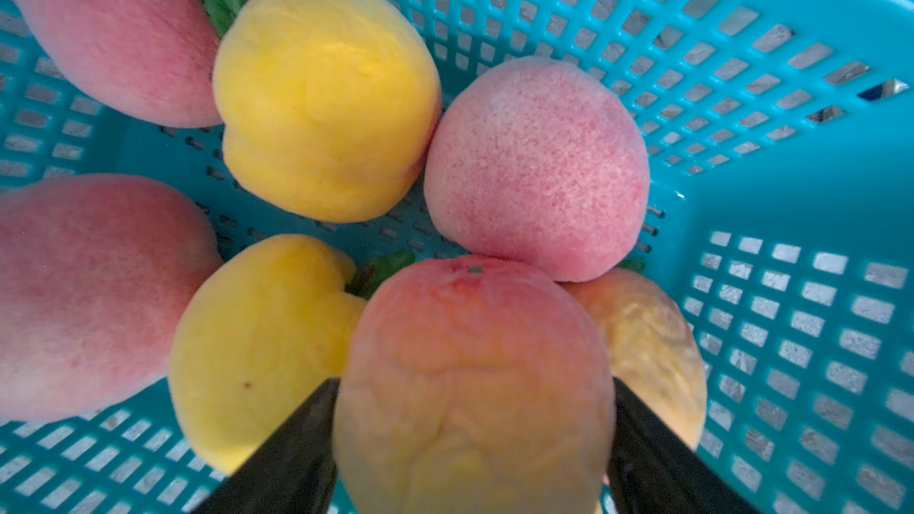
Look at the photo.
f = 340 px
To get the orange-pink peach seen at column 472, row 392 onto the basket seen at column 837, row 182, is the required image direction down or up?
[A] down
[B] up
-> B
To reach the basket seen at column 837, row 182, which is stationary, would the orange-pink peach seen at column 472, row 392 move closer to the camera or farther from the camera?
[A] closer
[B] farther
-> B
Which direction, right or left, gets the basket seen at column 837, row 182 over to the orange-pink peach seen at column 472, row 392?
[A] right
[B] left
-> B
